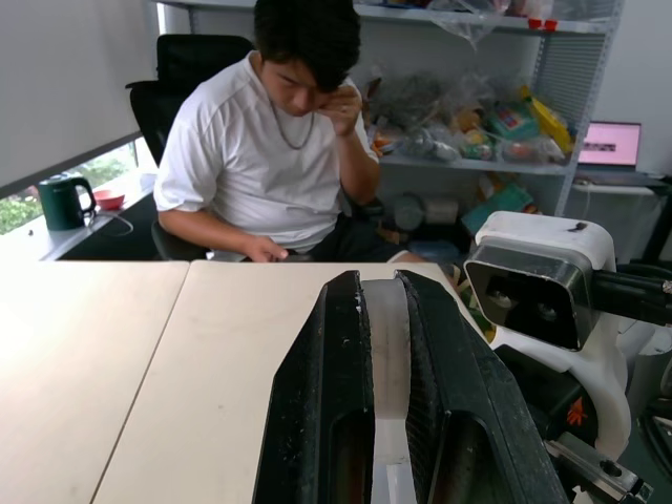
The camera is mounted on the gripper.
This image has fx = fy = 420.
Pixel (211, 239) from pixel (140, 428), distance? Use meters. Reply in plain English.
Around 0.585 m, point to point.
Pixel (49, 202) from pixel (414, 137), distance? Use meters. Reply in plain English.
Around 1.227 m, point to point.
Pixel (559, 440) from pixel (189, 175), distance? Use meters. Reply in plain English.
Around 0.867 m, point to point.
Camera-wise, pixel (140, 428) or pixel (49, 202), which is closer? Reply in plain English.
The nearer one is pixel (140, 428).
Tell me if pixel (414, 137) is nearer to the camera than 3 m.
yep
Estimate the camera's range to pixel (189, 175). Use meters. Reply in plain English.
Roughly 0.880 m from the viewpoint.
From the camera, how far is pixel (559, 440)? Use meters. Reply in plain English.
Close to 0.142 m.
